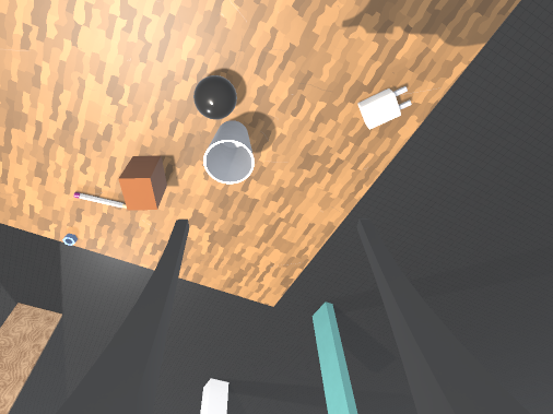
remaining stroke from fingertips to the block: 11 inches
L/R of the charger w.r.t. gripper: right
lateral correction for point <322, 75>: right
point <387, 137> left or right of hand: right
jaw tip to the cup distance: 14 inches
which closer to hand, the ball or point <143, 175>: the ball
